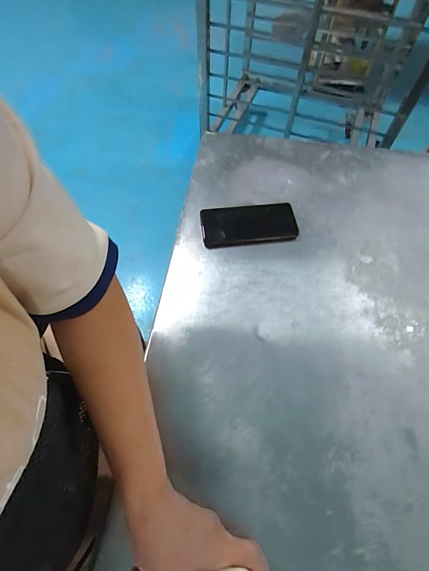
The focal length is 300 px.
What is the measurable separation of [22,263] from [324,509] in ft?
1.236

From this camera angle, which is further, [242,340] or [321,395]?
[242,340]

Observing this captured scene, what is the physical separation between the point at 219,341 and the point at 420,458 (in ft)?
0.896

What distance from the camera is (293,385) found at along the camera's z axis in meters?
0.390

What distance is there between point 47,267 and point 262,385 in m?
0.288

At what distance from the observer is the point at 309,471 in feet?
1.115

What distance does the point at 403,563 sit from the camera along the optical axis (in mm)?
304

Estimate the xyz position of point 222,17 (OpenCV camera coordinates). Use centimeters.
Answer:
(3.2, -111.3, 124.8)

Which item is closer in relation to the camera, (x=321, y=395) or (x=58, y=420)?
(x=58, y=420)

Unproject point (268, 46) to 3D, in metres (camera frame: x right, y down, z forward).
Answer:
(0.292, -1.301, 1.636)

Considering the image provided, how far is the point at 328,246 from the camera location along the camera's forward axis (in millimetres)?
494

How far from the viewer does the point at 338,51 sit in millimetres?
1662

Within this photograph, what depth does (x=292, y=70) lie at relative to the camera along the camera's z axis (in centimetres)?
151.6

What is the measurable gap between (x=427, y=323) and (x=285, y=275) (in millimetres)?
211

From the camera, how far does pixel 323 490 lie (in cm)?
33.2

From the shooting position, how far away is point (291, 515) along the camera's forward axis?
1.056 feet

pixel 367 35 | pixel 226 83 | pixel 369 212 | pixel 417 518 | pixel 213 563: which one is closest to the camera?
pixel 213 563

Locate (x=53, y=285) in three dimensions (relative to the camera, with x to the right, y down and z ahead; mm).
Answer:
(-126, 0, 235)

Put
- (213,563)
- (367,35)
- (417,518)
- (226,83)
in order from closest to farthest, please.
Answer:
(213,563) < (417,518) < (226,83) < (367,35)

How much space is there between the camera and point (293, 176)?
1.885 feet

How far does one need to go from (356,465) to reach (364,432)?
39mm

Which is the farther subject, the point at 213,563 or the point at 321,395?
the point at 321,395

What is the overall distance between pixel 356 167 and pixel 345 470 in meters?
0.516
